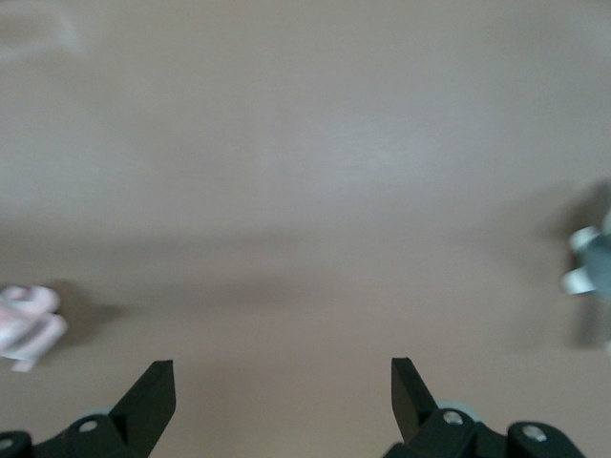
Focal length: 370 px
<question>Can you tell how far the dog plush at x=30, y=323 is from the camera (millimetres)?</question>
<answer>about 585 mm</answer>
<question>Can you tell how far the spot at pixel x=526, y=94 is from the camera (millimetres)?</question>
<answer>about 594 mm</answer>
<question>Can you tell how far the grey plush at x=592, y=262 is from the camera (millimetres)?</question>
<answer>about 564 mm</answer>
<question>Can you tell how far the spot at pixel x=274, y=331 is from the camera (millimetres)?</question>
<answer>about 649 mm</answer>
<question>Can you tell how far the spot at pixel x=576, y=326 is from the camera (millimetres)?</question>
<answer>about 634 mm</answer>
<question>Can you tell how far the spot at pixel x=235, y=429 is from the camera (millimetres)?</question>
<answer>about 671 mm</answer>
